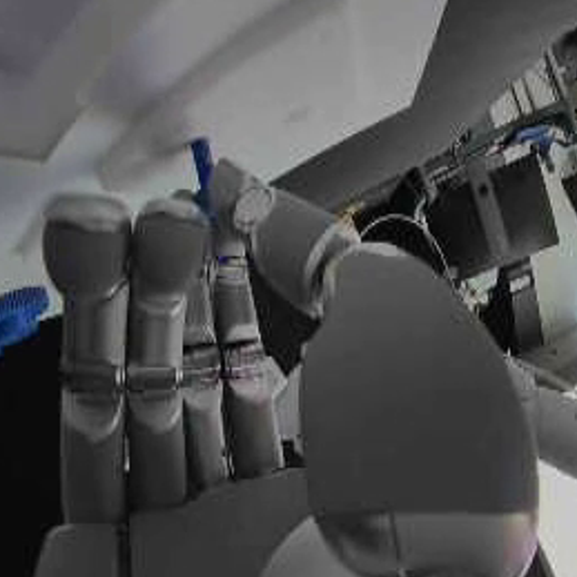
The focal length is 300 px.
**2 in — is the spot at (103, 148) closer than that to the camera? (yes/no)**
no

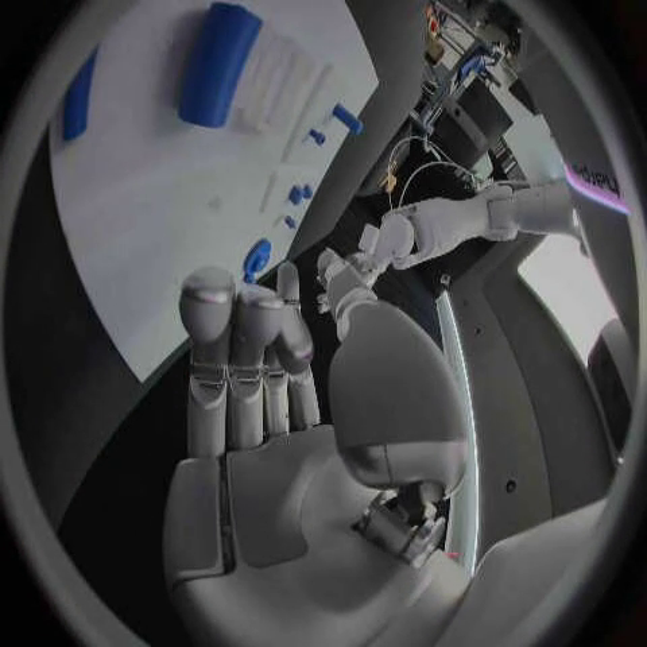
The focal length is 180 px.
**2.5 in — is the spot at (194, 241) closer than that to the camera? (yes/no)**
no

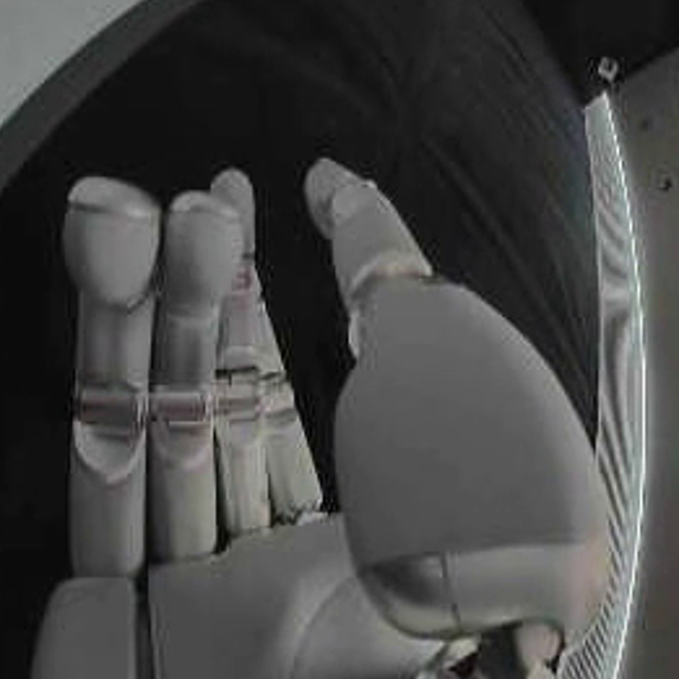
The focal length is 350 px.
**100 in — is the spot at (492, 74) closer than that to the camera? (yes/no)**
yes

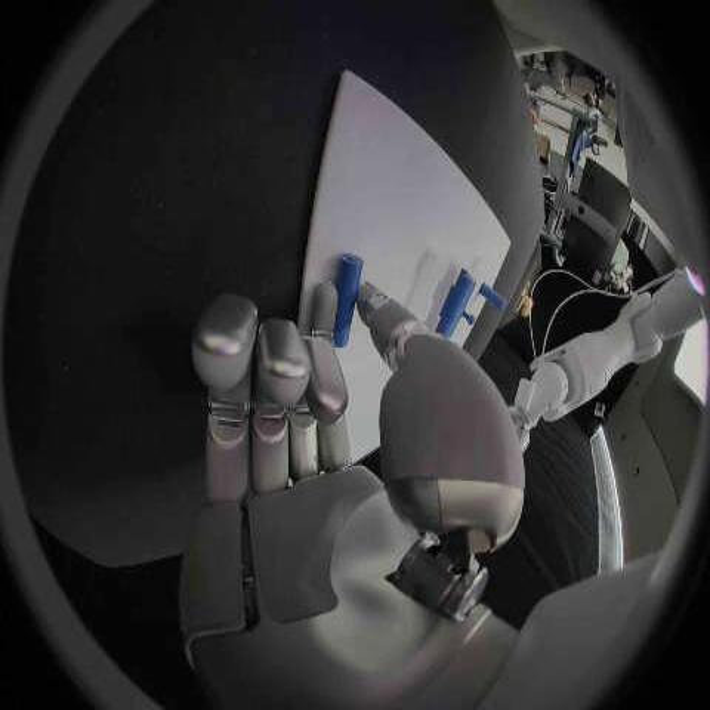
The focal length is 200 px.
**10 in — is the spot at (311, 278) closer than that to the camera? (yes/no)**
yes

